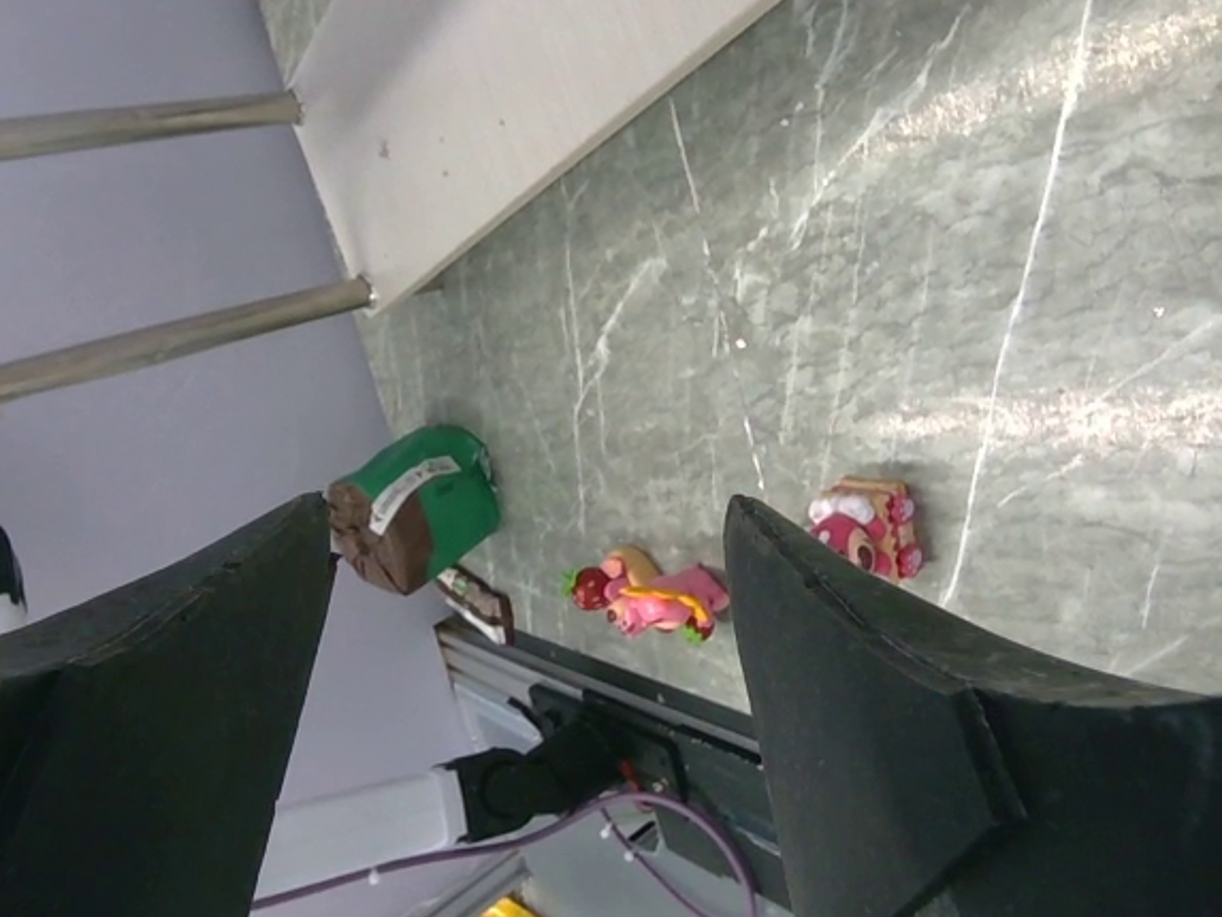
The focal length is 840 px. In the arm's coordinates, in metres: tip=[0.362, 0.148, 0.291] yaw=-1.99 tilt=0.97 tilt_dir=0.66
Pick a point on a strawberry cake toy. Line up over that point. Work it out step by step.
Strawberry cake toy: at (640, 598)
Going straight down, the gripper lands at: (1160, 245)
Gap right in the picture ≈ -0.197 m
Gap up in the picture ≈ -0.262 m
Picture right, in the arm's axes = (cos(yaw), sin(yaw)) = (cos(-1.99), sin(-1.99)) = (-0.407, -0.913)
Picture up, in the arm's axes = (-sin(yaw), cos(yaw)) = (0.913, -0.407)
Move = gap right × picture right + gap up × picture up = -0.197 × (-0.407, -0.913) + (-0.262) × (0.913, -0.407) = (-0.159, 0.286) m
Goal = tip + move = (0.362, 0.148) + (-0.159, 0.286) = (0.203, 0.434) m
Length of the move = √((-0.159)² + 0.286²) = 0.327 m
Lined up before moving (within 0.02 m)? 0.327 ≥ 0.02, so no
